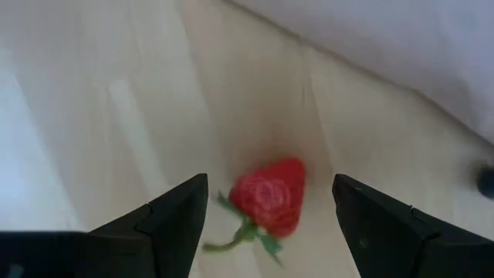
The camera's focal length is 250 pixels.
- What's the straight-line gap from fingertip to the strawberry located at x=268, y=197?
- 8 millimeters
